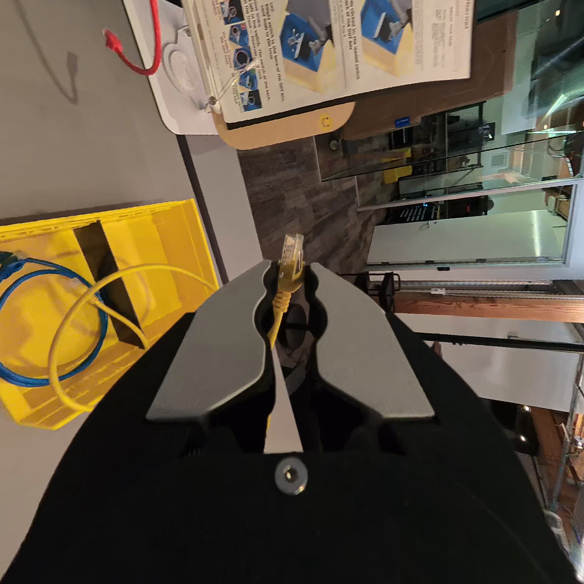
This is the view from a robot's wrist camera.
In the actual world, the point at (491, 169) is how far from the point at (515, 25)? Reply in plain English.
The real-world distance between the point at (491, 169) and the point at (515, 25) is approximately 3.01 metres.
Tell me: the point at (582, 197) or the point at (515, 25), which is nearer the camera? Reply in plain English.
Of the point at (582, 197) and the point at (515, 25), nearest the camera position is the point at (515, 25).
The point at (391, 436) or the point at (83, 224), which one's closer? Reply in plain English.
Depth-wise, of the point at (83, 224) and the point at (391, 436), the nearer is the point at (391, 436).
